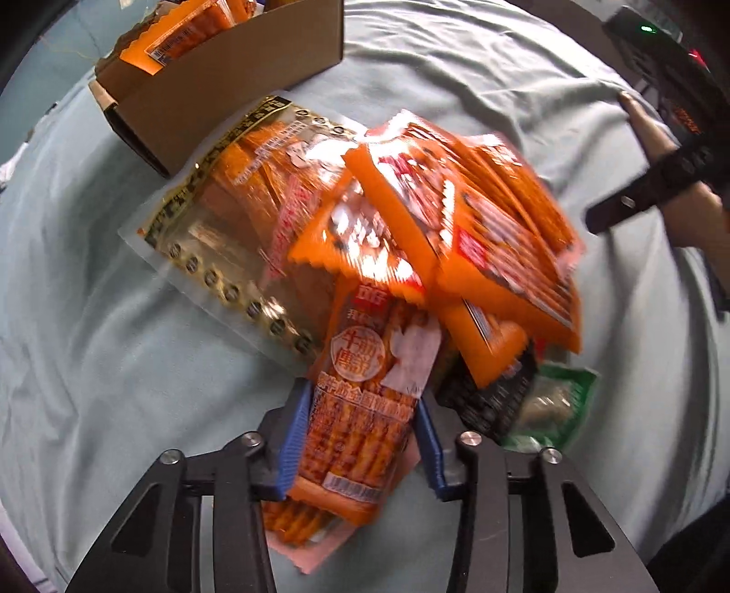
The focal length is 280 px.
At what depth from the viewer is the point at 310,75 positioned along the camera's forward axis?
0.148 m

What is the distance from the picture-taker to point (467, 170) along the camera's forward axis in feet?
0.388

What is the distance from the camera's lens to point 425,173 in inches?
4.28

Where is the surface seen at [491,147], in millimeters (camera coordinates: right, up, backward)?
(74, 93, -130)

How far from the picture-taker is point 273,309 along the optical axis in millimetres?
118

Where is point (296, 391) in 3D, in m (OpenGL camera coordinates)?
(-0.024, -0.031, -0.099)

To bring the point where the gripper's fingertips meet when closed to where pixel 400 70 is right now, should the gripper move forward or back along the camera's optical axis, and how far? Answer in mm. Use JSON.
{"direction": "forward", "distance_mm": 22}

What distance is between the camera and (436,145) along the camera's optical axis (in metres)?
0.120

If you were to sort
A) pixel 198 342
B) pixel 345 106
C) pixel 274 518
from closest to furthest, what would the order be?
pixel 274 518 → pixel 198 342 → pixel 345 106

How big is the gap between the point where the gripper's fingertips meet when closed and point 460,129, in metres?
0.162

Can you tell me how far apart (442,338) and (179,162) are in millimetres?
177

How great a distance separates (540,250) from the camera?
0.379 feet

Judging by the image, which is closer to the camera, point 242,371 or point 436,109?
point 242,371

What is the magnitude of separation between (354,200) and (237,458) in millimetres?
99

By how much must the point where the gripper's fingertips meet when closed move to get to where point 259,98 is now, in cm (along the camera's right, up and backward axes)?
(-6.7, 17.3, -0.6)

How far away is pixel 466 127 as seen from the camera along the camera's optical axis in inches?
5.68

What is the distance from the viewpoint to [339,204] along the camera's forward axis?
0.105m

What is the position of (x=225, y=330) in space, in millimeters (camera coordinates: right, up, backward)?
(-63, -10, -117)

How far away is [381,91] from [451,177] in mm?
98

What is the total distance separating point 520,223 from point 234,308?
5.58 inches

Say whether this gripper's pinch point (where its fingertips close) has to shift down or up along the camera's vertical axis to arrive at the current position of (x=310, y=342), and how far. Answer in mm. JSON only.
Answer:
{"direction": "up", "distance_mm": 21}

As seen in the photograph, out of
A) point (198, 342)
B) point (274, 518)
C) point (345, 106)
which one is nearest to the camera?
point (274, 518)

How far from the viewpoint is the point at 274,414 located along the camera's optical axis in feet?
0.288

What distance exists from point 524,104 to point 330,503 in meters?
0.286

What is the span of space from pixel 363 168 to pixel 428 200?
2.9cm

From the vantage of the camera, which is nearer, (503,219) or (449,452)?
(449,452)

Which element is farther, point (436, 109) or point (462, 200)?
point (436, 109)
